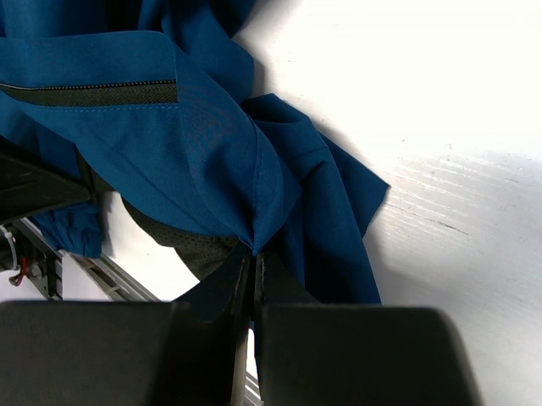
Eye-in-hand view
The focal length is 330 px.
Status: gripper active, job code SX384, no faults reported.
(1) Estimate the distance between the camera and the spot at (85, 90). Say it as you would aloud.
Solution: Fifteen centimetres
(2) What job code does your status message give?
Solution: SX384
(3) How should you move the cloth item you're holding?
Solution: Keep a steady grip and lift it slowly so that it doesn't snag or slip.
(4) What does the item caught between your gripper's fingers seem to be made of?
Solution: Woven fabric
(5) Please determine how far apart the spot at (129, 22) and the spot at (85, 90) are. Say it as you would aloud.
Solution: Six centimetres
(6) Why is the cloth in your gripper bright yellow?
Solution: The cloth in your gripper isn't yellow; it's blue with some dark trim.
